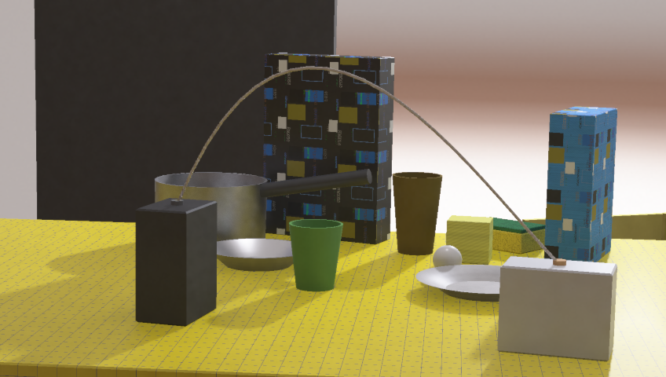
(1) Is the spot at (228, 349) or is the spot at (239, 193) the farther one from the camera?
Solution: Comparing the spot at (239, 193) and the spot at (228, 349), the more distant object is the spot at (239, 193).
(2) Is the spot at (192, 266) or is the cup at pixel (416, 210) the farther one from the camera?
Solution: Comparing the cup at pixel (416, 210) and the spot at (192, 266), the more distant object is the cup at pixel (416, 210).
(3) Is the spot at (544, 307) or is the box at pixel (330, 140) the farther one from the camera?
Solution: Comparing the box at pixel (330, 140) and the spot at (544, 307), the more distant object is the box at pixel (330, 140).
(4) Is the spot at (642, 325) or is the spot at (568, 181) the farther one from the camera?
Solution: Comparing the spot at (568, 181) and the spot at (642, 325), the more distant object is the spot at (568, 181).
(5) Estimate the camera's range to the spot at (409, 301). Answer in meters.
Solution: The photo places the spot at (409, 301) at a depth of 1.64 meters.
